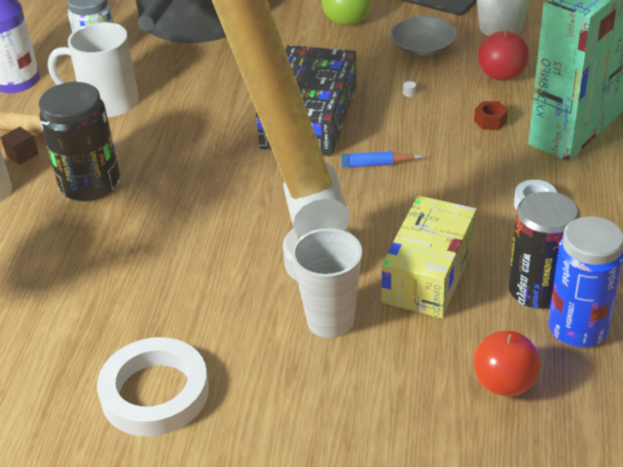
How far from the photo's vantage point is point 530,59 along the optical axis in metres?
1.546

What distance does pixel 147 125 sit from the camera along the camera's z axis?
1.473 m

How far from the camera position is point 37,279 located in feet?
4.108

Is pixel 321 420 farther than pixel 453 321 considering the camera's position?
No

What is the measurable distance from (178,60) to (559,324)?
0.748 metres

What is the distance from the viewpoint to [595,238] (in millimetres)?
1056

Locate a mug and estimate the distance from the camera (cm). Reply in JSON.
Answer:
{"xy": [102, 65], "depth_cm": 143.6}

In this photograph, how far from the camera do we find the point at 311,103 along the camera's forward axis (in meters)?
1.386

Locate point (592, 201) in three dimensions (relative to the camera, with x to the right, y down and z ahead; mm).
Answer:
(345, -39, 1306)

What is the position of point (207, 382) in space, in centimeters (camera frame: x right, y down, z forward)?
(-10.8, 15.6, 111.1)

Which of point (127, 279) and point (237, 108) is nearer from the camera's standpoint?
point (127, 279)

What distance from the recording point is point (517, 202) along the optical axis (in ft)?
4.247

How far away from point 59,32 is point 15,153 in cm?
33.5

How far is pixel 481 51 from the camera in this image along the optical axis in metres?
1.486

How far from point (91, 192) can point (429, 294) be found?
1.513 feet

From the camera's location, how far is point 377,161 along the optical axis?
4.488 ft

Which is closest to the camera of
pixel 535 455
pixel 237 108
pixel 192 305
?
pixel 535 455

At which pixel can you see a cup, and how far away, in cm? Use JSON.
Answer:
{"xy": [332, 290], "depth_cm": 109.9}

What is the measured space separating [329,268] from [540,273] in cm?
22.7
